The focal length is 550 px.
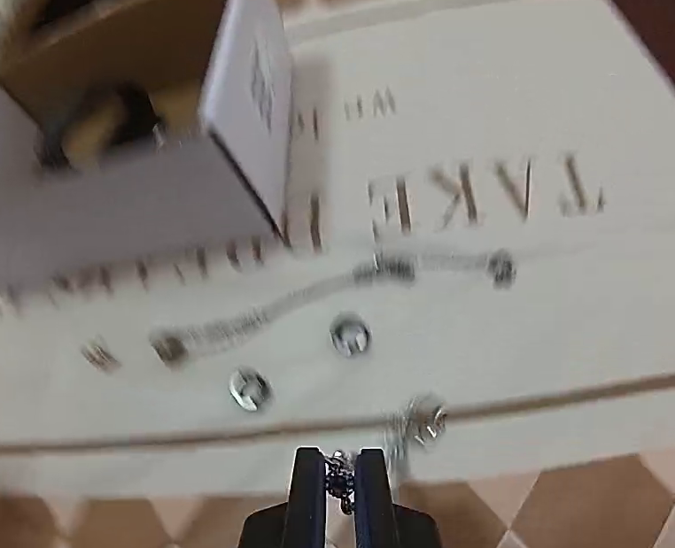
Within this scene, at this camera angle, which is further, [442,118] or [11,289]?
[11,289]

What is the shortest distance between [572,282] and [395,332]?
6.9cm

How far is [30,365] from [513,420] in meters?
0.224

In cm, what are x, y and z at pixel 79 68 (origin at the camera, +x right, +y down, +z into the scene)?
(-14.9, -12.3, 27.8)

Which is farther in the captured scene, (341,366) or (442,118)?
(442,118)

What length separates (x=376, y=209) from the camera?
0.226m

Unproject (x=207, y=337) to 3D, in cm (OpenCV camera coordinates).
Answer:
(-5.3, 2.6, 21.9)

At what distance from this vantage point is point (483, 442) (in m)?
0.173

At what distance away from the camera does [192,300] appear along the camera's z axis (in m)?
0.230

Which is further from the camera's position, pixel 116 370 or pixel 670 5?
pixel 670 5

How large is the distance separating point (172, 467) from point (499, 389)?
0.417 feet

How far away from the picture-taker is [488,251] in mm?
204

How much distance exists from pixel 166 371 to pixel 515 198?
0.522ft

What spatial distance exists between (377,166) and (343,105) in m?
0.045

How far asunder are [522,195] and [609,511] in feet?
0.412

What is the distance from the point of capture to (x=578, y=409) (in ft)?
0.554

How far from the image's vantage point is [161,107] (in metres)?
0.297

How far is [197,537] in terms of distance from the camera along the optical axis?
0.596 feet

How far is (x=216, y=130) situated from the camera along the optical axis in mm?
175

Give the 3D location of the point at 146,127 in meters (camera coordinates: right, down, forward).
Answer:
(-0.103, -0.081, 0.277)

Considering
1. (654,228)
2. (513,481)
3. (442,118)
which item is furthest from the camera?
(442,118)

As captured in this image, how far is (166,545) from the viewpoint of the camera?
0.600 feet

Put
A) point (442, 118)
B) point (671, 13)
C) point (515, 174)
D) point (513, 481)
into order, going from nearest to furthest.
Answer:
point (513, 481)
point (515, 174)
point (442, 118)
point (671, 13)
